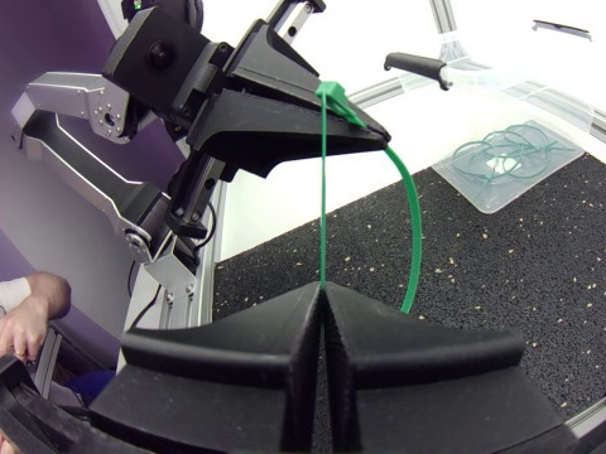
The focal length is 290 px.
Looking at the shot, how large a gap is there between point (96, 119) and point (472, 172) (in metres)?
0.44

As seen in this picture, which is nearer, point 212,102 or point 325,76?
point 212,102

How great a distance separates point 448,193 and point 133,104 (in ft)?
1.18

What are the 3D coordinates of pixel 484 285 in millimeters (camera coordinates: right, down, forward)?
(171, 59, 231)

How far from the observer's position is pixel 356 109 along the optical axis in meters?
0.09

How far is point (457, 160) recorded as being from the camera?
0.36m

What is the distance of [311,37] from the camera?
1.884 ft

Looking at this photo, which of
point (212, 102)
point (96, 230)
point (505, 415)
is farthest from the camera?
point (96, 230)

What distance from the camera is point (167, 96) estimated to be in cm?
13.0

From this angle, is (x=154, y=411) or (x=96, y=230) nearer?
(x=154, y=411)

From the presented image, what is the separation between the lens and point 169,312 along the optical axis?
0.36 meters

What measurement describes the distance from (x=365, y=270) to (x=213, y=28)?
2.028 ft

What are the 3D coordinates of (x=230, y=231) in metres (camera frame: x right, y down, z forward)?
(-0.130, 0.009, 0.505)

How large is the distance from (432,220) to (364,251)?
0.296 feet

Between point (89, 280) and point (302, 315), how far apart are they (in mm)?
1575

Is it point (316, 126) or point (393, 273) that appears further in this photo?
point (393, 273)

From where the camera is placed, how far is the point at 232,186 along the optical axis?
0.64 meters

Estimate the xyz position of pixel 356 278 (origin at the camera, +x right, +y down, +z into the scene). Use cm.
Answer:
(5.8, 5.6, 30.8)

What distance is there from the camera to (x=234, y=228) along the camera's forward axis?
50.6cm

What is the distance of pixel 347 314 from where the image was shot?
0.07m

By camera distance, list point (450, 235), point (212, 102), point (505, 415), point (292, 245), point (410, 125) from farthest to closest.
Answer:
point (410, 125) > point (292, 245) > point (450, 235) > point (212, 102) > point (505, 415)

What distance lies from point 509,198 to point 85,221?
66.69 inches

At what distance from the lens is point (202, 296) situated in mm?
361
